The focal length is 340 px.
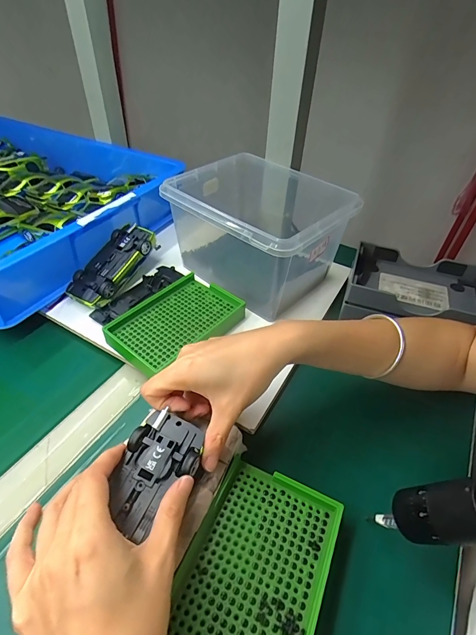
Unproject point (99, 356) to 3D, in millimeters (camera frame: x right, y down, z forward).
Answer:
(-158, 45, 393)

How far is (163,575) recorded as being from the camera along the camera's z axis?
186 millimetres

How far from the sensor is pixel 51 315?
419mm

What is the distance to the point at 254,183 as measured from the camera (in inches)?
20.15

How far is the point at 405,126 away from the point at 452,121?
0.068m

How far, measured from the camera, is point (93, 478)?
207 mm

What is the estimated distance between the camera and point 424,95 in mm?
466

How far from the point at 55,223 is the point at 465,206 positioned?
35.16 inches

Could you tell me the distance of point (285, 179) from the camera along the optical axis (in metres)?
0.481

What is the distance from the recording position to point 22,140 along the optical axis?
754 mm

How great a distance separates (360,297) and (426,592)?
0.263 m

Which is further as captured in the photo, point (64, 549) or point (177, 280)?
point (177, 280)

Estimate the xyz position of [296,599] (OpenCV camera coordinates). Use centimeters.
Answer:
(3.8, 18.5, 22.6)

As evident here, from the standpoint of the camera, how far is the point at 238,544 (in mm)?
248

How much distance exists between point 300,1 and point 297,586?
1.796 feet

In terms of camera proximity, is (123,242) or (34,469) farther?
(123,242)

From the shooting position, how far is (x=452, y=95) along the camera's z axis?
461mm

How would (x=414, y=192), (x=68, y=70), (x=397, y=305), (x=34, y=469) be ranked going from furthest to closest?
(x=414, y=192)
(x=68, y=70)
(x=397, y=305)
(x=34, y=469)

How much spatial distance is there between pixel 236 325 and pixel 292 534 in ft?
0.735

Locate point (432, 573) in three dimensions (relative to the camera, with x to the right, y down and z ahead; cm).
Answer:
(13.9, 18.2, 24.6)

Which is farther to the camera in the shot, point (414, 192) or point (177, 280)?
point (414, 192)

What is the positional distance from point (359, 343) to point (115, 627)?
0.766 ft

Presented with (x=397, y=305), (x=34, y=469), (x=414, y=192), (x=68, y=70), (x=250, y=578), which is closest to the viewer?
(x=250, y=578)
